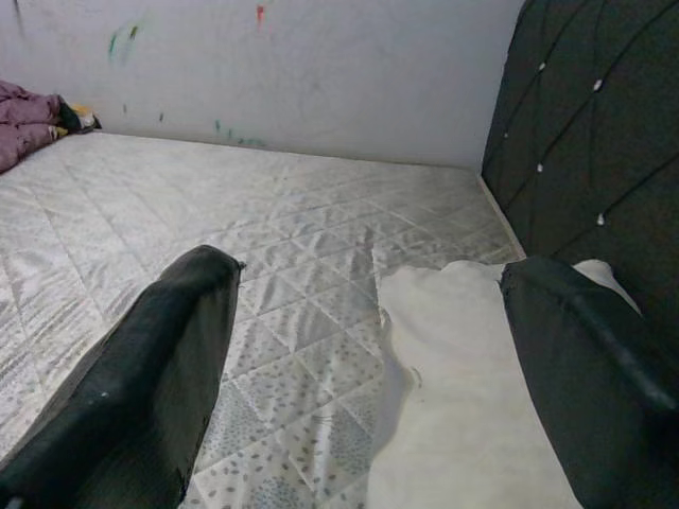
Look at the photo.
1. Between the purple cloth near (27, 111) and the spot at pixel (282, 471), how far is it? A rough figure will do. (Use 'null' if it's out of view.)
Looks like 142 cm.
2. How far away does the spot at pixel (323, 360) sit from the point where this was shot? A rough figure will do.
About 63 cm.
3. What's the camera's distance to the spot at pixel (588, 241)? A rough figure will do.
The camera is 69 cm from the spot at pixel (588, 241).
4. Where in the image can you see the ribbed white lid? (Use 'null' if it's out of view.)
null
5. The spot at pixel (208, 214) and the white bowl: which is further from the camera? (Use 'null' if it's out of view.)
null
